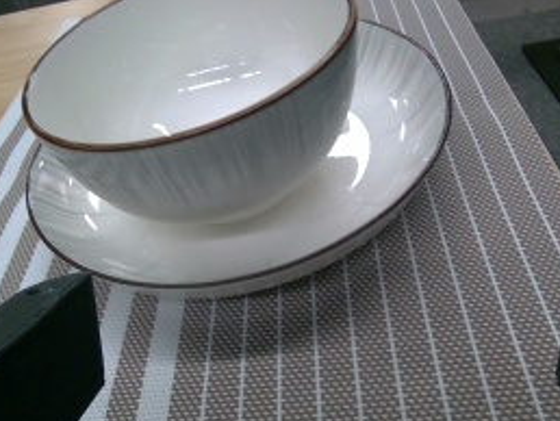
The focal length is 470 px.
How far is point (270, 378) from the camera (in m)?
0.16
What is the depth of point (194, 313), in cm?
18.1
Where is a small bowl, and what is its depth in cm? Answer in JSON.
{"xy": [187, 96], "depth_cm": 21.3}
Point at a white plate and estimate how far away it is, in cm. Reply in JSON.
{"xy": [228, 259], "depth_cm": 18.4}
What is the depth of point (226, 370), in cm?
16.3
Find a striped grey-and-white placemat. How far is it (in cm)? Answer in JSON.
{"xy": [346, 393], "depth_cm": 15.0}
